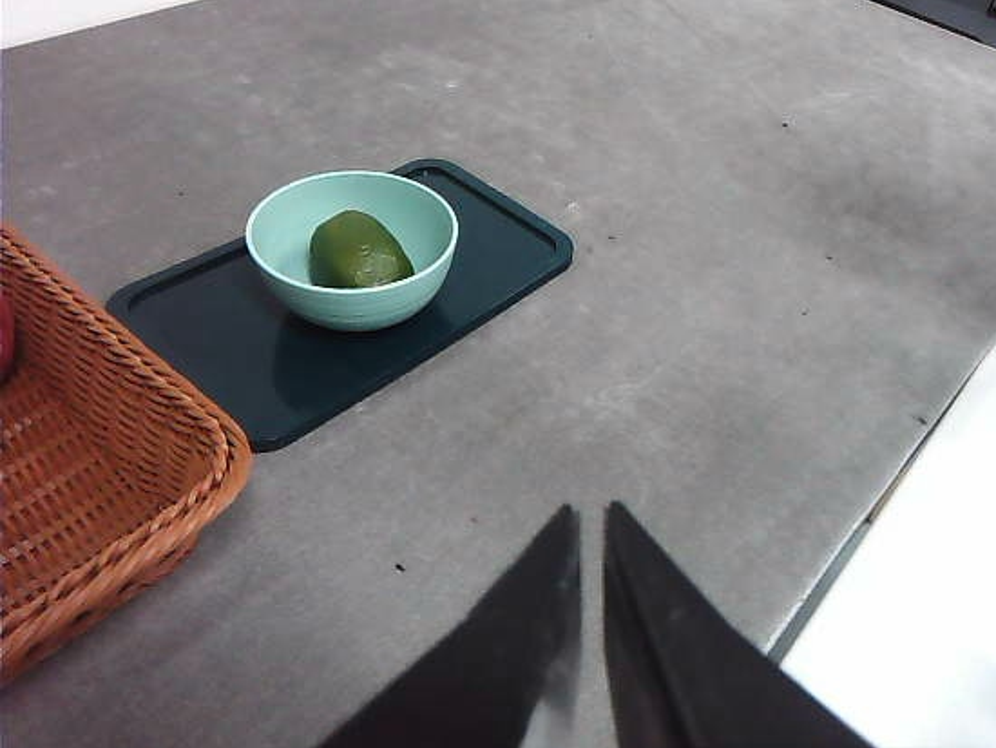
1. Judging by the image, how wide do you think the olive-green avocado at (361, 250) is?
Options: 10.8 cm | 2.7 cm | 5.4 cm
5.4 cm
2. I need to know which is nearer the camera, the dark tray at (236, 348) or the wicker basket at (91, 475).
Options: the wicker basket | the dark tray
the wicker basket
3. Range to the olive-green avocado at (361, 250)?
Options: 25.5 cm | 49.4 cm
49.4 cm
